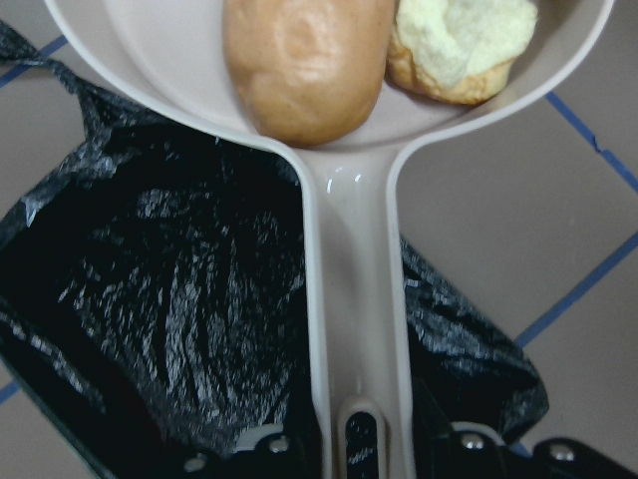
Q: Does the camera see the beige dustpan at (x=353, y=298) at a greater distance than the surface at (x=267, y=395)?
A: No
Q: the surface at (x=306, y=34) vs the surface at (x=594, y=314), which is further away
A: The surface at (x=594, y=314)
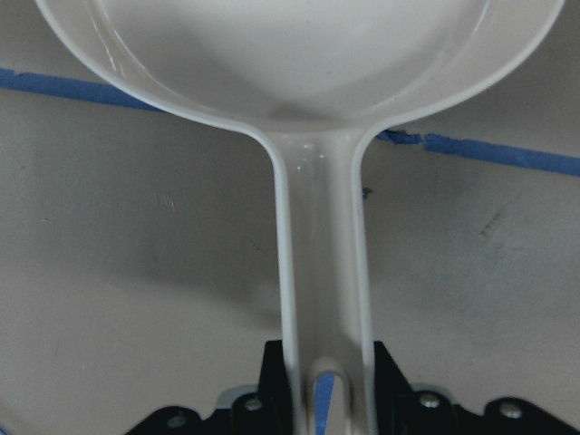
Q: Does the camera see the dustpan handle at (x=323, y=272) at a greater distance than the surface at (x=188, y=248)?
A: No
